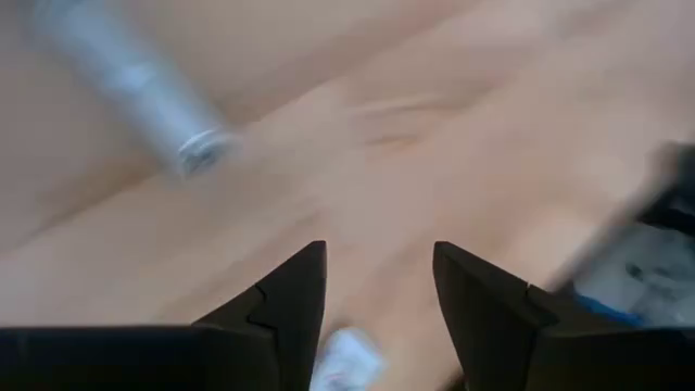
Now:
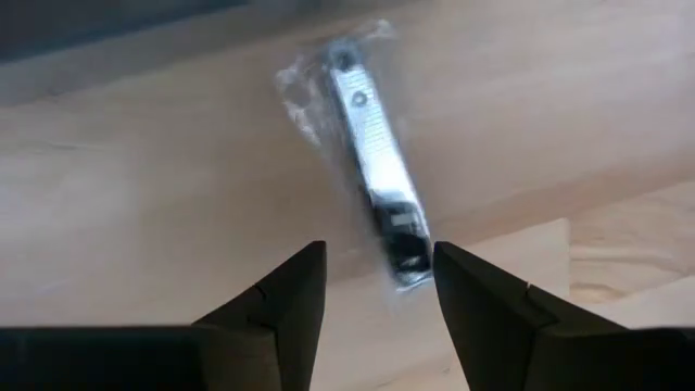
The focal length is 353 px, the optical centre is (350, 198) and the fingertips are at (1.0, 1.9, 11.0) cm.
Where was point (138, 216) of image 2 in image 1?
out of view
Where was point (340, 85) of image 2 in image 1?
out of view
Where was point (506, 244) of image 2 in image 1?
[294, 112]
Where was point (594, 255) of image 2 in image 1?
[376, 110]
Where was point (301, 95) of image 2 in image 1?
out of view
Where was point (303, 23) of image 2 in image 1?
out of view
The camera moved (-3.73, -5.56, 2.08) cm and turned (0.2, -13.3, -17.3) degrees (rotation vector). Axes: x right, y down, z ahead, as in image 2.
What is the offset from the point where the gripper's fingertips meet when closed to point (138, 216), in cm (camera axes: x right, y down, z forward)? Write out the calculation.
Same point in image 1: out of view, so can't triangulate
Estimated depth ≈ 10.9 cm
Right of the camera = (x − centre x) × depth ÷ focal length = (138 − 350) × 10.9 ÷ 353 = -6.5 cm
Down from the camera = (y − centre y) × depth ÷ focal length = (216 − 198) × 10.9 ÷ 353 = 0.6 cm
From the fingertips = (right, down, depth) − fingertips = (-6.5, 0.6, 10.9) − (1.0, 1.9, 11.0) = (-7.5, -1.3, -0.1) cm
Between the fingers? no
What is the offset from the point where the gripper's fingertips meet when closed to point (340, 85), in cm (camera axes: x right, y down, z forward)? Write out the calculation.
Same point in image 1: out of view, so can't triangulate
Estimated depth ≈ 10.2 cm
Right of the camera = (x − centre x) × depth ÷ focal length = (340 − 350) × 10.2 ÷ 353 = -0.3 cm
Down from the camera = (y − centre y) × depth ÷ focal length = (85 − 198) × 10.2 ÷ 353 = -3.3 cm
From the fingertips = (right, down, depth) − fingertips = (-0.3, -3.3, 10.2) − (1.0, 1.9, 11.0) = (-1.3, -5.2, -0.8) cm
Between the fingers? no
